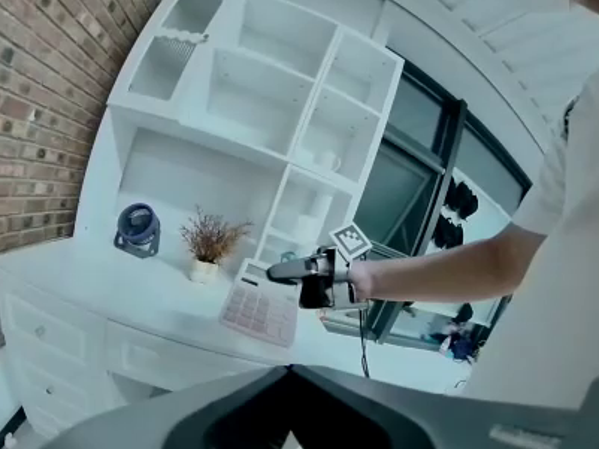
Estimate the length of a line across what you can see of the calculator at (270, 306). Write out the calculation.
Physical size ~ 11.6 cm
Opposite edges: (232, 290), (296, 317)
Size in pixels = sqrt((296 - 232)**2 + (317 - 290)**2) = 69 px
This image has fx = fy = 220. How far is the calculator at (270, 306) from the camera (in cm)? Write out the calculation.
Distance from the camera = focal length * physical size / size in pixels = 220 * 11.6 / 69 = 37.0 cm
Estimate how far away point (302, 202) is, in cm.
110.0
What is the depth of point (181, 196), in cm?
97.6
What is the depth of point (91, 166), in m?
0.646
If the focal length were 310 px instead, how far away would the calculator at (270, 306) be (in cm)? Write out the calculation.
Distance from the camera = focal length * physical size / size in pixels = 310 * 11.6 / 69 = 52.1 cm
